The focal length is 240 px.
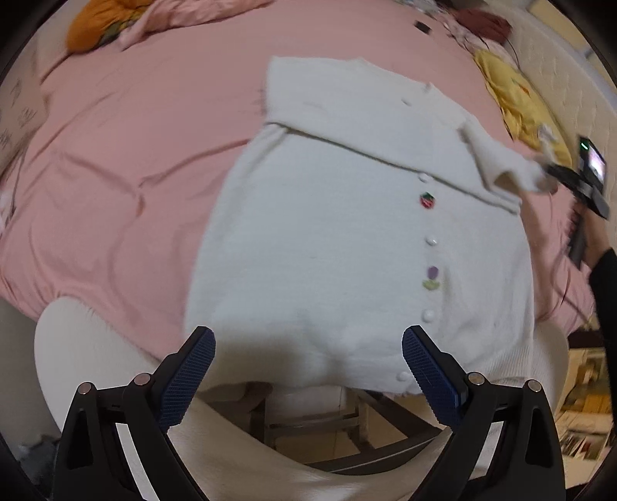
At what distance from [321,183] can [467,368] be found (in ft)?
0.991

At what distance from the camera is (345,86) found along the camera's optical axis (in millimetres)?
295

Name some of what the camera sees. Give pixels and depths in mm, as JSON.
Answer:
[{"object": "pink bedsheet", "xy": [116, 174], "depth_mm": 207}, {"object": "purple flower motif", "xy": [433, 278], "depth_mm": 235}, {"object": "white knitted cardigan", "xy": [347, 239], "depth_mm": 234}, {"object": "small strawberry motif", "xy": [427, 200], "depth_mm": 259}]

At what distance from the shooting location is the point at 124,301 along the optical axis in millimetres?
181

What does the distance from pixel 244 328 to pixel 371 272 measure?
0.132m

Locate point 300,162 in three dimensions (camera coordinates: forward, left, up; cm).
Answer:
(24.7, 0.8, 11.1)

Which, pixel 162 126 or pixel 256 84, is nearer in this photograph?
pixel 162 126

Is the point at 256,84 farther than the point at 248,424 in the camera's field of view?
No

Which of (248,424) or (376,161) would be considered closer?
(376,161)

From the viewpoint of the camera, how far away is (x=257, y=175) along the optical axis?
0.232 m

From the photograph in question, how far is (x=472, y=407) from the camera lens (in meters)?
0.050

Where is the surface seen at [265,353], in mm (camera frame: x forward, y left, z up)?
(202, 38, -83)

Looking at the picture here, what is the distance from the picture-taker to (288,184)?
0.777ft

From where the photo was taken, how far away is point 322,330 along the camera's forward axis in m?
0.211

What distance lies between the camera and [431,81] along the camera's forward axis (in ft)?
1.214

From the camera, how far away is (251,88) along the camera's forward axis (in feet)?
0.892

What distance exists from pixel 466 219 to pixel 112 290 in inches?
17.15

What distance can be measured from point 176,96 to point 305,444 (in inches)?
35.20
